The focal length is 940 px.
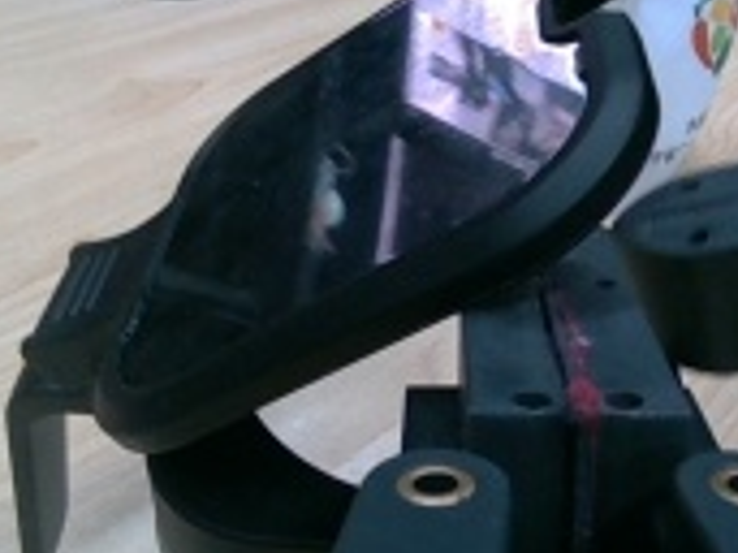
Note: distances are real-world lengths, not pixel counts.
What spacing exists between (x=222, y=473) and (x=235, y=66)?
28.4 cm

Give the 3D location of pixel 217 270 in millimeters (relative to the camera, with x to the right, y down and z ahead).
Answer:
(-18, -1, 114)

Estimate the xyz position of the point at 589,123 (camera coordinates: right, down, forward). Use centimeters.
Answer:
(2.1, -1.4, 8.6)

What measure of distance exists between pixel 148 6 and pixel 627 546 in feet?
1.228

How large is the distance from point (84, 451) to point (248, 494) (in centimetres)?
13.4

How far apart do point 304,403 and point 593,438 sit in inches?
6.52

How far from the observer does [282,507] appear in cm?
9.7

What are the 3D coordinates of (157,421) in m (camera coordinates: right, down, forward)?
(-0.024, 0.017, 0.110)

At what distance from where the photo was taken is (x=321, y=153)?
0.382 ft

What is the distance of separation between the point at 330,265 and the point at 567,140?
0.031 m

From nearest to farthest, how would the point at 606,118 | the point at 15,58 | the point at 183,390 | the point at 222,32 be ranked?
the point at 606,118 → the point at 183,390 → the point at 15,58 → the point at 222,32

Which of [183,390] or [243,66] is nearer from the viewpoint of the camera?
[183,390]

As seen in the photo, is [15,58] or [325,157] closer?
[325,157]

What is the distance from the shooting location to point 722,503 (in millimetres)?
67

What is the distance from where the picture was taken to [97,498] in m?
0.213

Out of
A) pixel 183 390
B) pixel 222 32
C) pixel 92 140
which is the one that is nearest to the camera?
pixel 183 390

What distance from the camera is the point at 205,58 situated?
14.72 inches

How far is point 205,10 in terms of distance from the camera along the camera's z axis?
0.407 meters

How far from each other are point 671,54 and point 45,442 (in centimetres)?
20.7

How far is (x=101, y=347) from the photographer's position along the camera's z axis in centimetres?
12.5

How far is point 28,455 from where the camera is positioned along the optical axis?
149mm

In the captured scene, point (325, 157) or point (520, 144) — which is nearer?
point (520, 144)

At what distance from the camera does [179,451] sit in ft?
0.372
